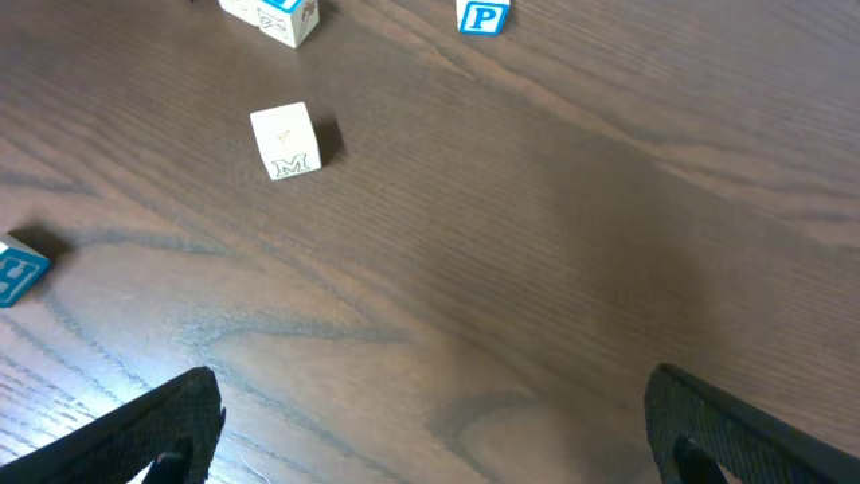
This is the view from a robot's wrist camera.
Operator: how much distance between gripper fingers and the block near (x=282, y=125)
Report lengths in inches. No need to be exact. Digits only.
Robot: 8
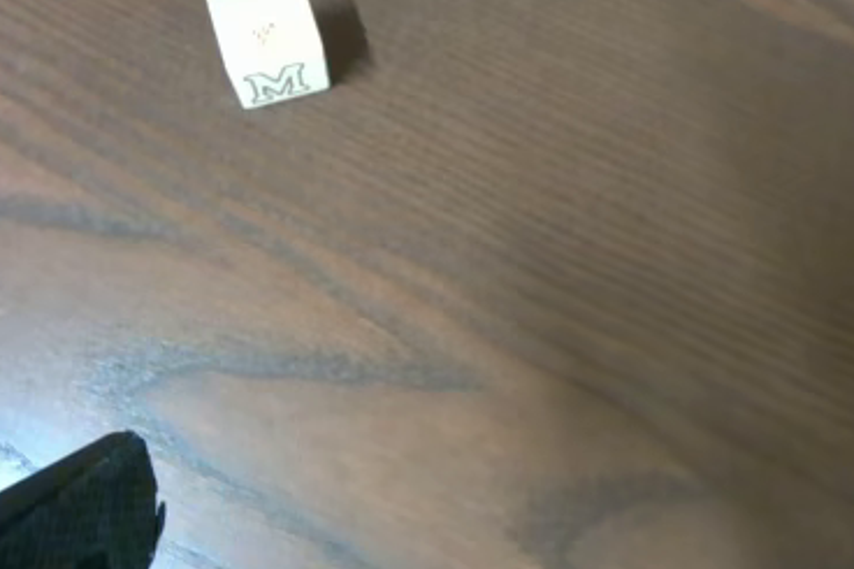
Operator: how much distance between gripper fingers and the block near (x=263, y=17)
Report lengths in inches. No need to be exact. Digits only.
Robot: 7
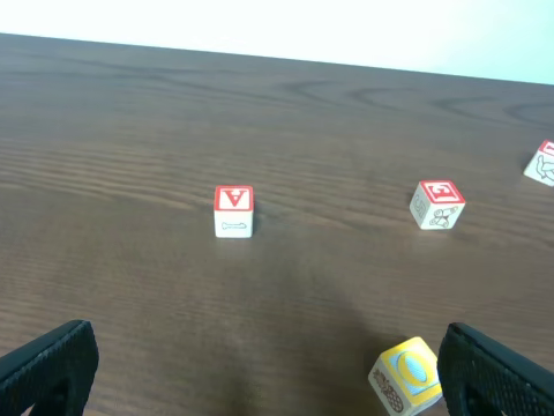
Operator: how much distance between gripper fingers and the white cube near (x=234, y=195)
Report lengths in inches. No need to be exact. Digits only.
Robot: 8
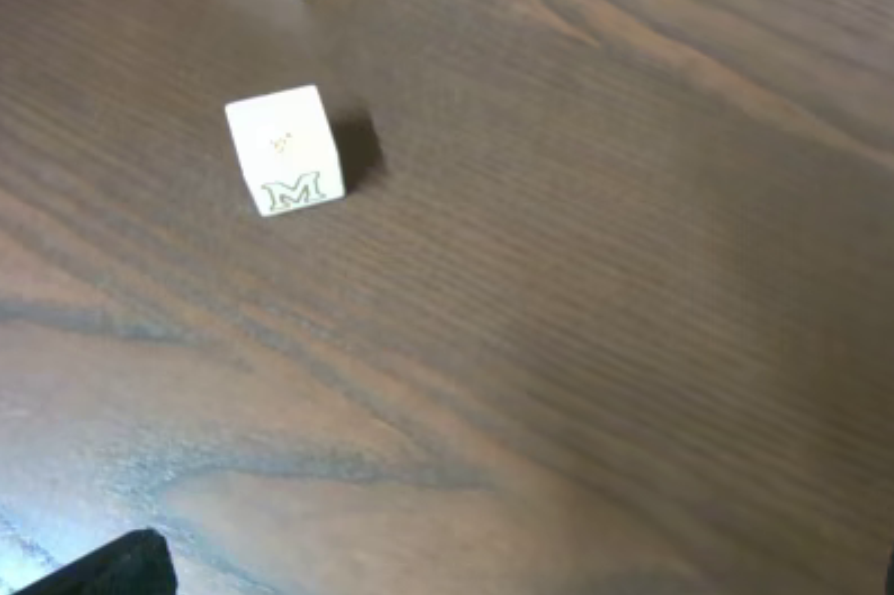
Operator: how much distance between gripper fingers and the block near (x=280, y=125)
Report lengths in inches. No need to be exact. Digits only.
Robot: 8
